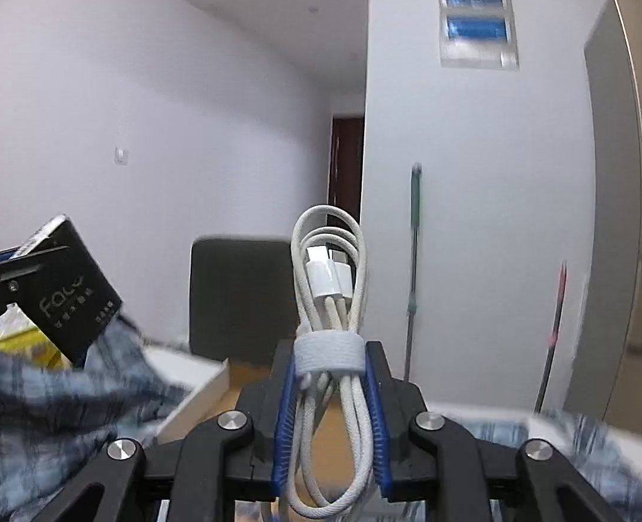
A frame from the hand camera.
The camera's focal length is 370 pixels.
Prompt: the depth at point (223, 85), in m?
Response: About 2.393 m from the camera.

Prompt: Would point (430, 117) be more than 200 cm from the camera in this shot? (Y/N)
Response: N

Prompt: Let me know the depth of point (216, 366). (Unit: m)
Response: I'd say 0.577 m.

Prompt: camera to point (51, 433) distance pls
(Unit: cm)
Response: The camera is 29.4 cm from point (51, 433).

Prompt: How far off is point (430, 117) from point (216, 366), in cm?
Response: Around 122.2 cm, point to point.

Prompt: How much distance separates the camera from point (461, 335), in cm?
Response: It's 135.0 cm away.

